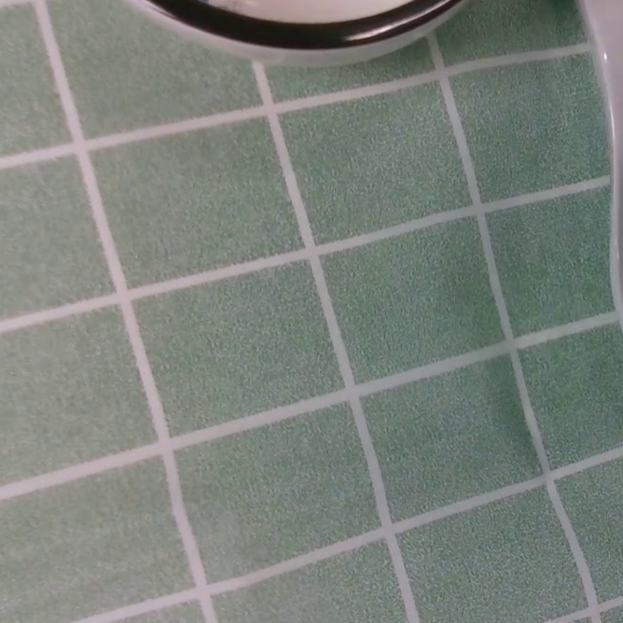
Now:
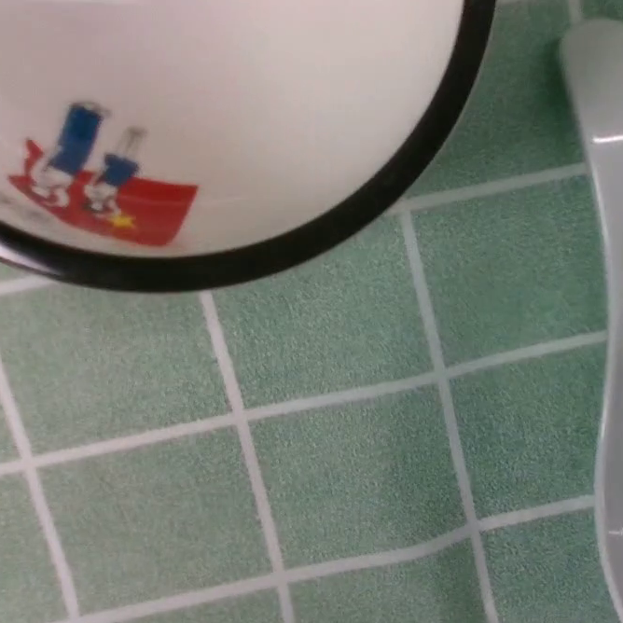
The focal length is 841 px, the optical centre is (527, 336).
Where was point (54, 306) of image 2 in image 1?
[151, 156]
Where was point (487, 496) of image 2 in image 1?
[520, 318]
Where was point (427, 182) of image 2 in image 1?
[461, 52]
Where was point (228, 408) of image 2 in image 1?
[301, 245]
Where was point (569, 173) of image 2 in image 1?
[567, 52]
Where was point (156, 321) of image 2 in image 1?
[239, 167]
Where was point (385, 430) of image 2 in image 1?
[435, 259]
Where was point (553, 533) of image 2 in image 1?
[577, 348]
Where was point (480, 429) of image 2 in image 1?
[512, 259]
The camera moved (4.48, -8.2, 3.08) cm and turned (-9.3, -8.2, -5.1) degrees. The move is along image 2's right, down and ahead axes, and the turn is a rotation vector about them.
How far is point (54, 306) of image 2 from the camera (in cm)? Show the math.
Match in image 1: (151, 156)
Lens distortion: small
With the camera's turn undone = (151, 156) rotated by (9.3, 8.2, 5.1) degrees = (296, -8)
Shift in y = -8 − 306 = -314 px
Pixels from centre = -8 − 336 = -344 px
Depth = (focal length × move down − pixels from centre × move ahead) ÷ shift = (841 × (-8.2) − (-344) × 3.08) ÷ (-314) = (-6896.2 − (-1059.52)) ÷ (-314) = -5836.68 ÷ (-314) = 18.6 cm
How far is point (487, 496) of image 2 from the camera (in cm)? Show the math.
Match in image 1: (520, 318)
Lens distortion: small
With the camera's turn undone = (520, 318) rotated by (9.3, 8.2, 5.1) degrees = (650, 184)
Shift in y = 184 − 496 = -312 px
Pixels from centre = 184 − 336 = -152 px
Depth = (focal length × move down − pixels from centre × move ahead) ÷ shift = (841 × (-8.2) − (-152) × 3.08) ÷ (-312) = (-6896.2 − (-468.16)) ÷ (-312) = -6428.04 ÷ (-312) = 20.6 cm
